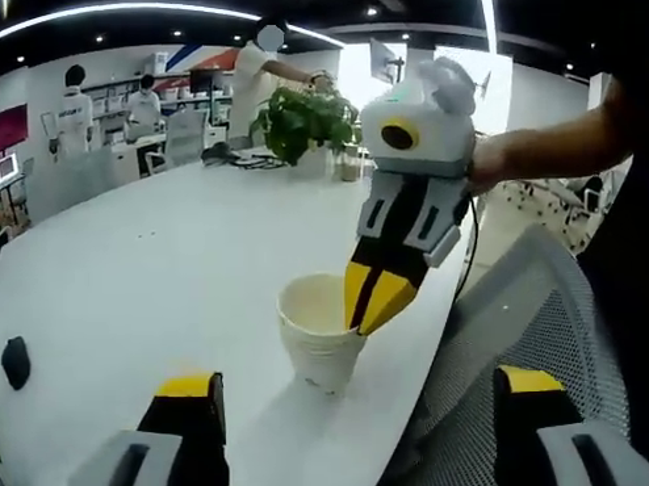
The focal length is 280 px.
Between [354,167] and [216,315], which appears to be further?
[354,167]

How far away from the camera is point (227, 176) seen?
948 mm

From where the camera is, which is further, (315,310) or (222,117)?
(222,117)

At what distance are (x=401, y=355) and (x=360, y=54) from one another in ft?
20.919

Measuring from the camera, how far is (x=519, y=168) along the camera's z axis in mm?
218

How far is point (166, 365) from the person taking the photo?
26.5 centimetres

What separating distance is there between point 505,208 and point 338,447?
3.743 meters

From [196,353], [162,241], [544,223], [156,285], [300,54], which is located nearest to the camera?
[196,353]

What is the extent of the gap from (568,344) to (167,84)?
20.177ft

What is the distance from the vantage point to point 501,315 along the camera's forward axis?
29.0 cm

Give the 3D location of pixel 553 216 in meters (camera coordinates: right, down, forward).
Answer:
(3.112, -0.378, 2.836)

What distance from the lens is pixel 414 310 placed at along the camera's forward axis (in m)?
0.364

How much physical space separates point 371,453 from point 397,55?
272.3 centimetres

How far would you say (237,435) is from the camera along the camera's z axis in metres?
0.204

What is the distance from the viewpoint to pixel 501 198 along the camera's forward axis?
3.391m

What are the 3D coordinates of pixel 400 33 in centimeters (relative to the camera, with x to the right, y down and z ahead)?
(141.5, -435.1, 438.8)

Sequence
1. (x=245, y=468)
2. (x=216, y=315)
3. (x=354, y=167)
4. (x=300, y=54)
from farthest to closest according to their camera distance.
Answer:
(x=300, y=54) → (x=354, y=167) → (x=216, y=315) → (x=245, y=468)

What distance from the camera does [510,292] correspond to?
287mm

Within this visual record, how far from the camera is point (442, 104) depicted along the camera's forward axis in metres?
0.147

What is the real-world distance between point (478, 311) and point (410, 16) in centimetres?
549.9

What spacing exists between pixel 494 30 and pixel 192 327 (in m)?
4.871

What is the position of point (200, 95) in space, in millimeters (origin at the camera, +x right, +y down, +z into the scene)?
(-2514, -2851, 4507)

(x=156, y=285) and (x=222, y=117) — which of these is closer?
(x=156, y=285)
